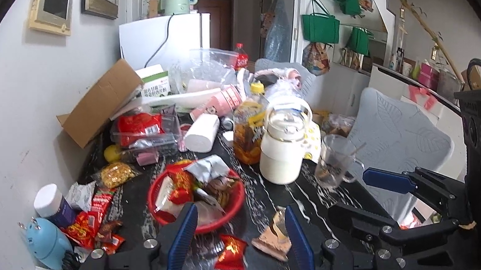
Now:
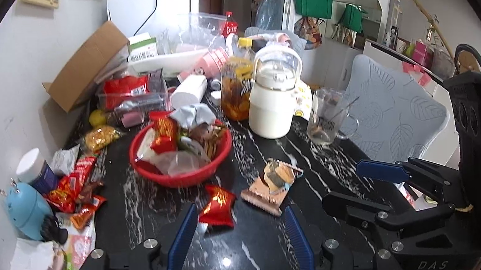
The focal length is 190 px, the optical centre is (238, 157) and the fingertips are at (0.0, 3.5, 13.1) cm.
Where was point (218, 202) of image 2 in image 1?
[232, 251]
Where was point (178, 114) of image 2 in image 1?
[194, 168]
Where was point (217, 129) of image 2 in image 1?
[231, 181]
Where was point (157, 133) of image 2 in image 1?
[175, 186]
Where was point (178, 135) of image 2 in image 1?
[194, 187]
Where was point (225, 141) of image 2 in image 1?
[238, 192]
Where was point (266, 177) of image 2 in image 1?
[275, 226]
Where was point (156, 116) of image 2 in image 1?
[173, 170]
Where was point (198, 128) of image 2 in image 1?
[213, 181]
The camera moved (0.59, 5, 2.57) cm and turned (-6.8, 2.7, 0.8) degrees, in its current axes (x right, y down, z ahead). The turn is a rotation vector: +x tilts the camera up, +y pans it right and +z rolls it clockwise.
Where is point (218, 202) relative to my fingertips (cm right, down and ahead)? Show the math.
Same point in image 1: (232, 251)
Lens distortion: too large to triangulate
Depth ≈ 25.3 cm
Right of the camera ≈ -2.8 cm
Down from the camera ≈ 6.1 cm
Offset = (right, down, depth) − fingertips = (-2.8, 6.1, 25.3) − (0.0, 3.5, 13.1) = (-2.8, 2.6, 12.2) cm
Would the fingertips close on that exact spot? no
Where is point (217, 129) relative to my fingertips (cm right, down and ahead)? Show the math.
Same point in image 1: (231, 181)
Lens distortion: small
Corrected for the turn = (231, 181) rotated by (6.8, -2.7, -0.8) degrees = (222, 159)
Shift in y = 159 − 129 = 30 px
Pixels from centre = 159 − 157 = 2 px
Depth = (focal length × move down − pixels from centre × move ahead) ÷ shift = (190 × 5 − 2 × 2.57) ÷ 30 = (950 − 5.14) ÷ 30 = 944.86 ÷ 30 = 31.5 cm
Right of the camera ≈ -3.5 cm
Down from the camera ≈ -4.8 cm
Offset = (right, down, depth) − fingertips = (-3.5, -4.8, 31.5) − (0.0, 3.5, 13.1) = (-3.5, -8.3, 18.4) cm
Would the fingertips close on that exact spot? no
